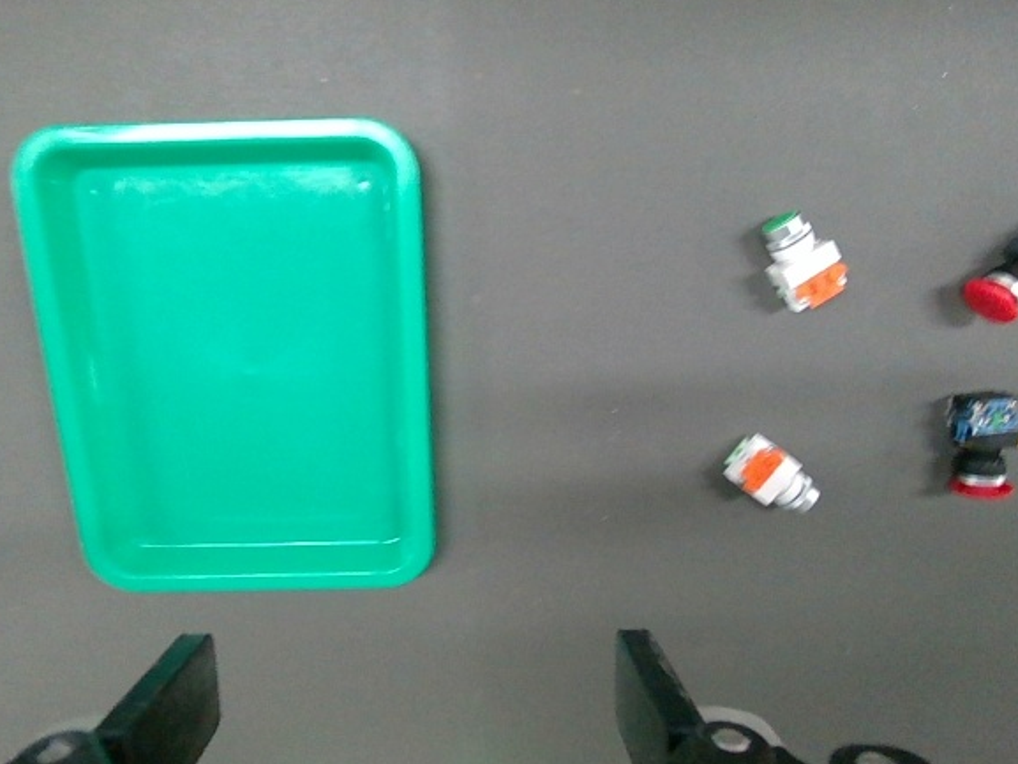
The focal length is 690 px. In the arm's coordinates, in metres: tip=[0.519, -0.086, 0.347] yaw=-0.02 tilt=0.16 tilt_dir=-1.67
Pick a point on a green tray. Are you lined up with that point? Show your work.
Green tray: pixel (228, 283)
Spot straight below the gripper: (454, 387)
Offset right in the image ~ -0.159 m
Offset up in the image ~ 0.080 m
Image right, in the arm's axes = (cos(yaw), sin(yaw)) = (cos(-0.02), sin(-0.02)) = (1.000, -0.020)
Image up, in the arm's axes = (-sin(yaw), cos(yaw)) = (0.020, 1.000)
Move = offset right * image right + offset up * image up = -0.159 * (1.000, -0.020) + 0.080 * (0.020, 1.000) = (-0.157, 0.083) m
Goal = tip + move = (0.519, -0.086) + (-0.157, 0.083) = (0.362, -0.003) m
Length of the move = sqrt((-0.157)**2 + 0.083**2) = 0.178 m
Lined up (within 0.02 m)? 0.178 >= 0.02, so no
